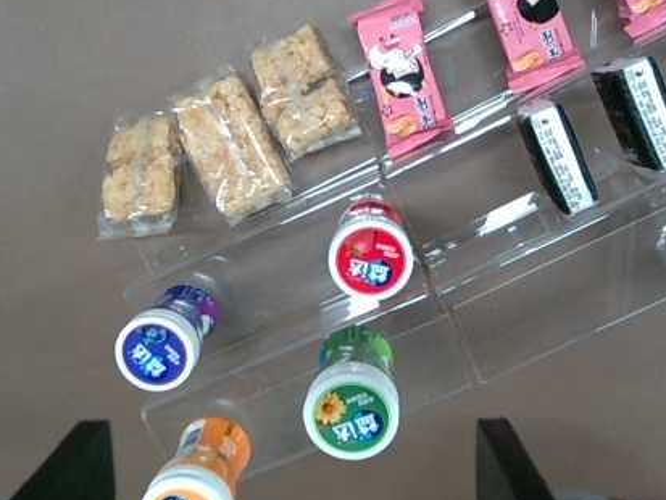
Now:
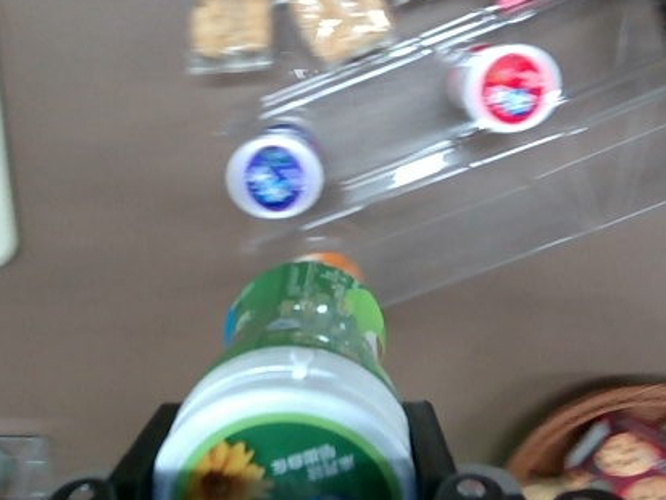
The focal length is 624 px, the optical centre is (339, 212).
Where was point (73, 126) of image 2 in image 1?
[9, 281]
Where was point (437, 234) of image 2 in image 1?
hidden
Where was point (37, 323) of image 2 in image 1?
out of view
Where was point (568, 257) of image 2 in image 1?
[497, 383]
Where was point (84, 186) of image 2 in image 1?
[23, 335]
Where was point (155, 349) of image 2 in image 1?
hidden
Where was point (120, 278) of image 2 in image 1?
[61, 421]
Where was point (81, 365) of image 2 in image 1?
out of view
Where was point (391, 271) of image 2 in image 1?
hidden
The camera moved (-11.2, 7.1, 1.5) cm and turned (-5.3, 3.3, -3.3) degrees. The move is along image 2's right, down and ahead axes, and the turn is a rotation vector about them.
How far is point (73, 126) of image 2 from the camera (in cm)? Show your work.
Match in image 1: (9, 281)
Lens distortion: small
With the camera's turn undone = (9, 281) rotated by (5.3, -3.3, 3.3) degrees = (-39, 204)
Disparity in x = -39 - 73 = -112 px
Pixels from centre = -39 - 339 = -378 px
Depth = (focal length * move right - pixels from centre * move ahead) / disparity = (624 * (-11.2) - (-378) * 1.5) / (-112) = (-6988.8 - (-567)) / (-112) = -6421.8 / (-112) = 57.3 cm
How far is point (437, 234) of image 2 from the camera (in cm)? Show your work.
Match in image 1: hidden, so can't triangulate
Estimated depth ≈ 58.9 cm
